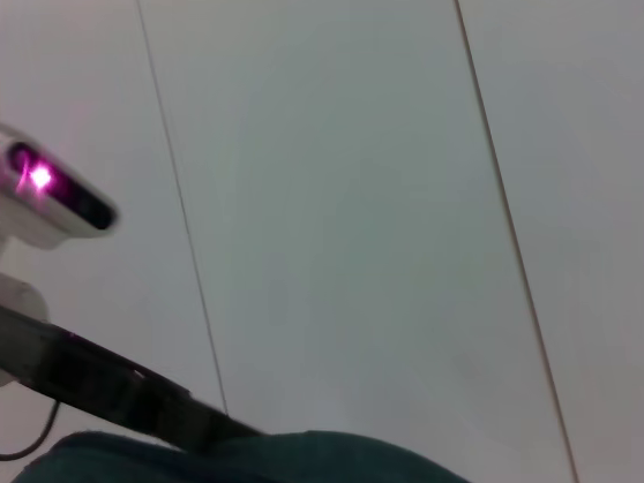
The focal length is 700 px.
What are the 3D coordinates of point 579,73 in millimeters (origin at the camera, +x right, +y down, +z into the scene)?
(163, -106, 438)

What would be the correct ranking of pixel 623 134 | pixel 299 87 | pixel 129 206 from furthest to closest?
1. pixel 129 206
2. pixel 299 87
3. pixel 623 134

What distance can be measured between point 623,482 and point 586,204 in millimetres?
179

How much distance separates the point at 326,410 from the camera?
0.614 meters

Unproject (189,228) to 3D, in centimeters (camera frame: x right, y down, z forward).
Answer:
(-13.6, -1.3, 72.4)

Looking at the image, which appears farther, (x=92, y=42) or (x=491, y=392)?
(x=92, y=42)

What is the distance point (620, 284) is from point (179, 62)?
0.474 metres

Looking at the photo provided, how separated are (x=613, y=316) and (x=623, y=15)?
184mm

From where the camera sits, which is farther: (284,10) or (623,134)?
(284,10)

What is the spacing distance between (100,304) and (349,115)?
0.448 m

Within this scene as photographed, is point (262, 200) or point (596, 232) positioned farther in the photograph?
point (262, 200)

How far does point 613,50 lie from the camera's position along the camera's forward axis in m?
0.423

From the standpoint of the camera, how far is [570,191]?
17.67 inches

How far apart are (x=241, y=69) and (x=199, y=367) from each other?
1.009 feet

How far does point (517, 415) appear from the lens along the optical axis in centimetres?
49.0

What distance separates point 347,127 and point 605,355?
0.260 metres

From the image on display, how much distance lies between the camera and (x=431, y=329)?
1.744ft

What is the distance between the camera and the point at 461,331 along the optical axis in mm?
514

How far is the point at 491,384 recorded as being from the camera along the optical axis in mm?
502

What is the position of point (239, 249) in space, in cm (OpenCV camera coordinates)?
(-7.9, 0.8, 67.3)

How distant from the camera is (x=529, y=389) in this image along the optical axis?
48.2cm

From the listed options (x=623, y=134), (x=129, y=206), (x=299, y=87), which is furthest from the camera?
(x=129, y=206)

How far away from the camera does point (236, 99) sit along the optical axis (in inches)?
25.72
